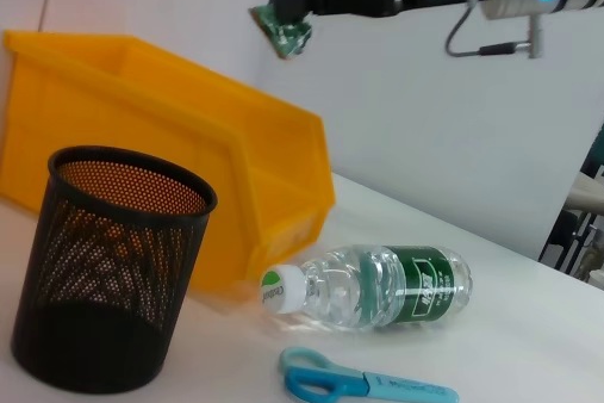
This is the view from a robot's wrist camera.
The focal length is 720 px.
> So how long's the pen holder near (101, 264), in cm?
Around 12.8 centimeters.
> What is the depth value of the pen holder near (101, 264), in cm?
Around 34.7 centimeters.
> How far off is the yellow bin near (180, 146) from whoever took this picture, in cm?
Around 46.7 centimeters.
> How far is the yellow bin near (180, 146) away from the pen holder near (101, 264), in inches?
Around 5.4 inches.
